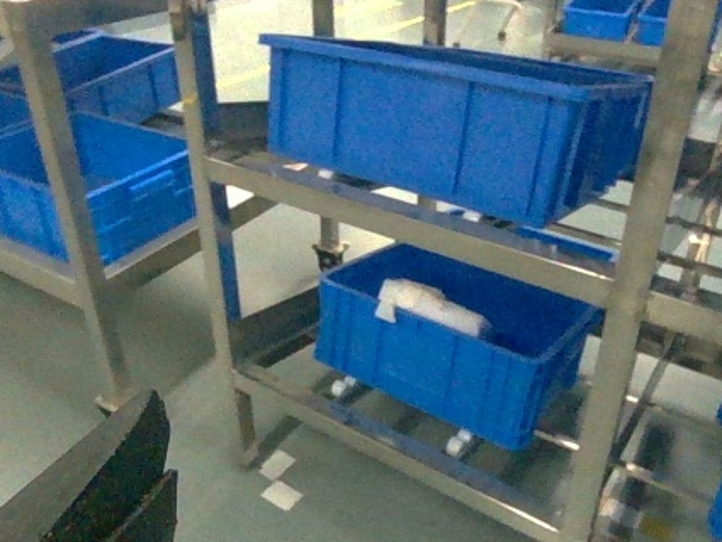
As far as I can tell, the rack at 653,247 is 0.684 m from the camera.
Between the spot at pixel 99,323 and the spot at pixel 471,254, the nearer to the camera turns out to be the spot at pixel 471,254.
From the lens, the spot at pixel 135,442 is about 0.087 m away.
The depth at the spot at pixel 520,269 is 0.779 m.
Measured from the camera, the closer of the spot at pixel 2,226 and the spot at pixel 51,529 is the spot at pixel 51,529.
